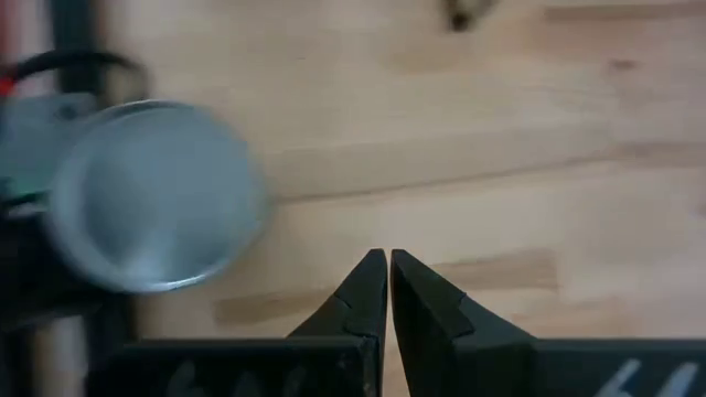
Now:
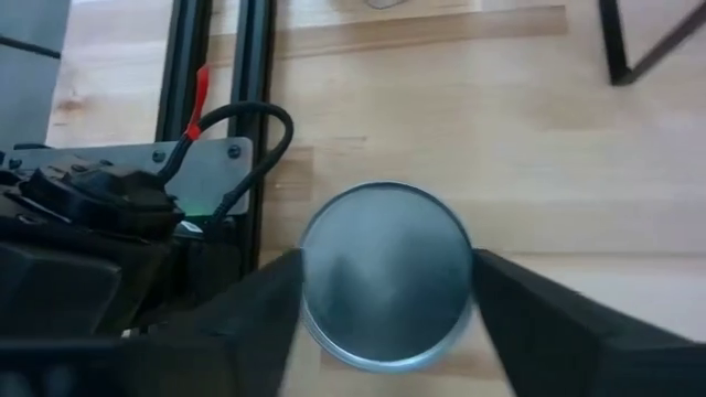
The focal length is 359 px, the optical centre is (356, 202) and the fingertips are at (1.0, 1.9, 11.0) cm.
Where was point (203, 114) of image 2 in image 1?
[13, 67]
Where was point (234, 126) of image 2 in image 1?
[62, 81]
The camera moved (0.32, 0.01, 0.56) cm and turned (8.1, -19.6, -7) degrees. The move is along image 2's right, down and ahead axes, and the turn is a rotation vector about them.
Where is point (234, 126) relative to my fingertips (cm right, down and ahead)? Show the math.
In image 1: (62, 81)
Lens distortion: small, but there's too little parallax to triangulate reliably
Estimated depth: about 23.3 cm
Right of the camera = (x - centre x) * depth / focal length = (234 - 356) * 23.3 / 359 = -7.9 cm
Down from the camera = (y - centre y) * depth / focal length = (126 - 202) * 23.3 / 359 = -4.9 cm
From the fingertips = (right, down, depth) - fingertips = (-7.9, -4.9, 23.3) - (1.0, 1.9, 11.0) = (-8.9, -6.8, 12.3) cm
Between the fingers? no
